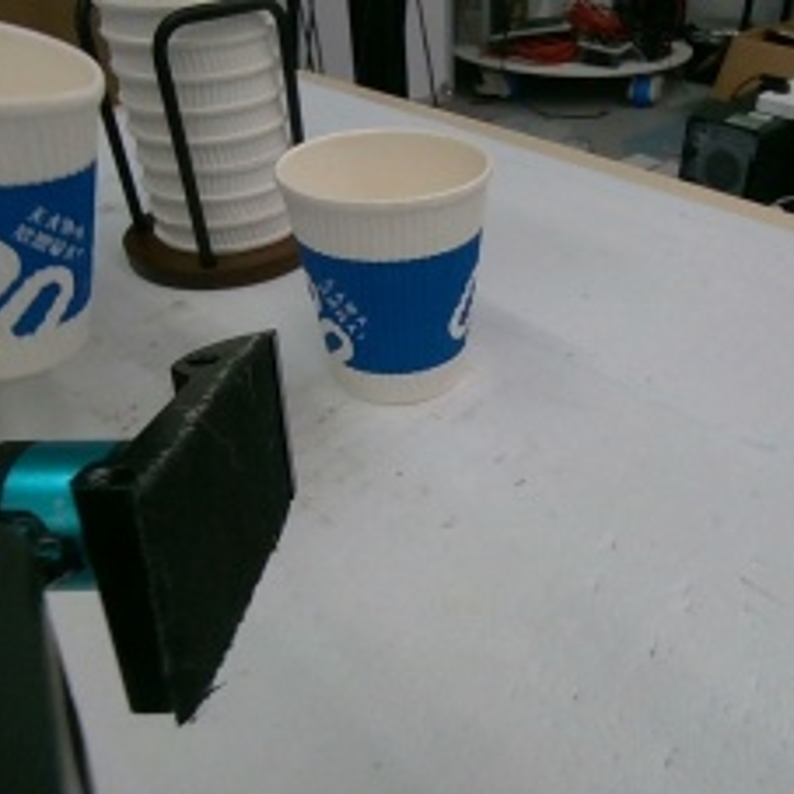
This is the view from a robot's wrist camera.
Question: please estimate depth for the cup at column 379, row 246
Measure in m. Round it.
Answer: 0.26

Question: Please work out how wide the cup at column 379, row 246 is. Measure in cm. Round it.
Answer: 6

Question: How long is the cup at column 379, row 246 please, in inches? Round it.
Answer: 4

